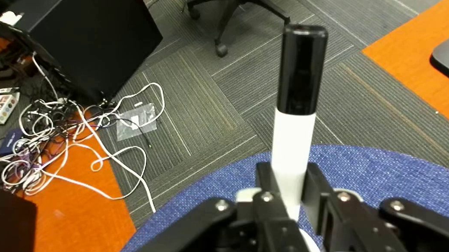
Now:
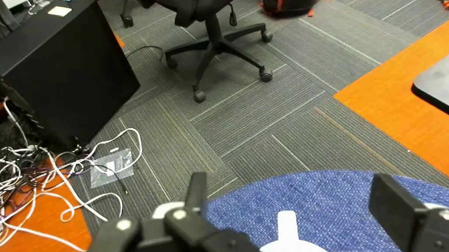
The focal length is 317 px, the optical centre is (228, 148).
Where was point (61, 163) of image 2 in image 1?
[90, 115]
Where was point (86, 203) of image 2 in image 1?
[113, 155]
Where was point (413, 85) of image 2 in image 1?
[432, 56]
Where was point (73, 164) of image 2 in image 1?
[100, 117]
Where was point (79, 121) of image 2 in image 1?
[104, 75]
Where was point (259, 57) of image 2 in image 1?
[285, 7]
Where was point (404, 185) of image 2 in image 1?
[403, 164]
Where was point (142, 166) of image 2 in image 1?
[164, 120]
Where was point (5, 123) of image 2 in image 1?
[36, 76]
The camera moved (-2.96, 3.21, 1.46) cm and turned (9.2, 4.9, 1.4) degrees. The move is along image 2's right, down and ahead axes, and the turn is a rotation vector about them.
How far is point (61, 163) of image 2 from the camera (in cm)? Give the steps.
Match in image 1: (90, 115)
Lens distortion: small
Without the rotation = (90, 115) rotated by (-9.2, -4.9, -1.4) degrees = (57, 170)
Shift in y = 170 - 163 = 7 px, too small to triangulate
Estimated depth ~ 133.7 cm
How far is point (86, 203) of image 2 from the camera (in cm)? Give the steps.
Match in image 1: (113, 155)
Lens distortion: small
Without the rotation = (113, 155) rotated by (-9.2, -4.9, -1.4) degrees = (80, 211)
Shift in y = 211 - 203 = 8 px, too small to triangulate
Estimated depth ~ 120.3 cm
